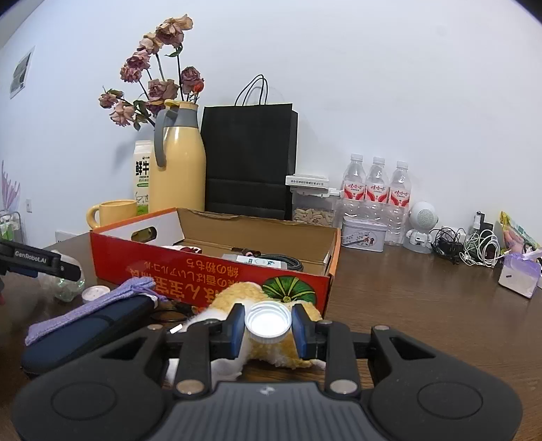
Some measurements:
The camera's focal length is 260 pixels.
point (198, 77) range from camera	56.8 centimeters
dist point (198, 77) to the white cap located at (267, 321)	63.2 centimeters
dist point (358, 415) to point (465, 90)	88.6 centimeters
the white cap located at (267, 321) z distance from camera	12.3 centimeters
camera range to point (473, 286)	39.4 centimeters
